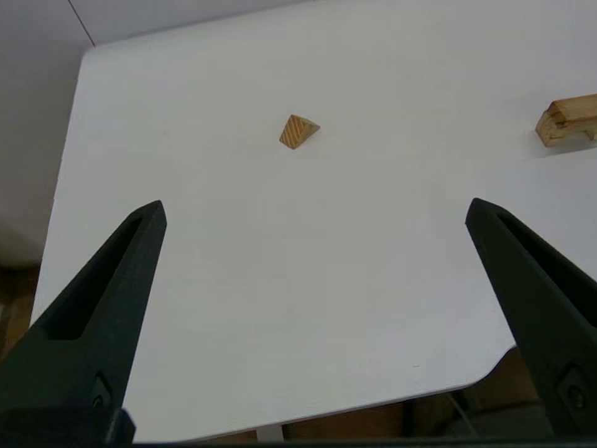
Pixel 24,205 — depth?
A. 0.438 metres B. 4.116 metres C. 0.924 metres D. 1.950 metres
C
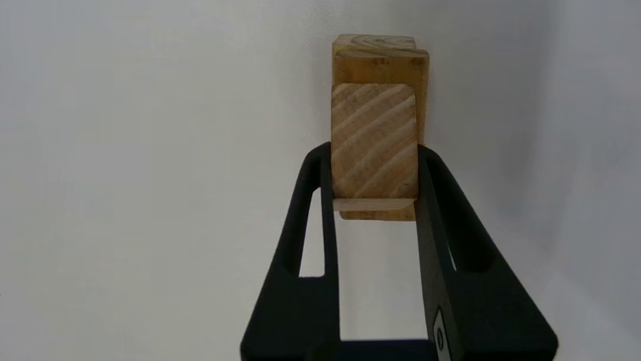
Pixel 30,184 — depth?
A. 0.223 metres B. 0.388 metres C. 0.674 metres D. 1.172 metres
A
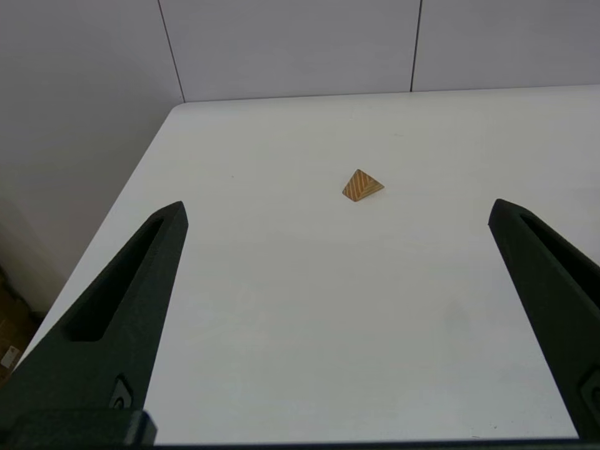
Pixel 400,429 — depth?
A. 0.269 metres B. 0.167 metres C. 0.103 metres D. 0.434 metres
A
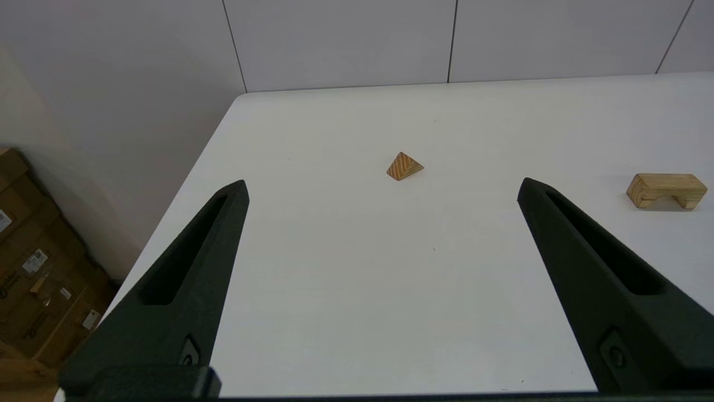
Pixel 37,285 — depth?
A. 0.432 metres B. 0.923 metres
B
